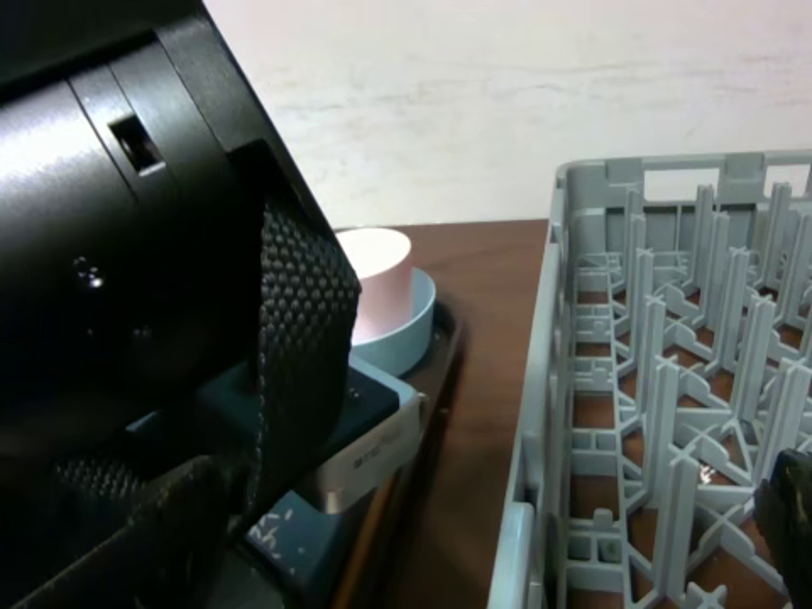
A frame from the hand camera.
<question>left shift needed to align gripper with the light blue bowl seen at [395, 352]? Yes or no?</question>
<answer>yes</answer>
<question>how far do the fingers have to go forward to get to the light blue bowl seen at [395, 352]
No need to be exact.</question>
<answer>Around 25 cm forward.</answer>
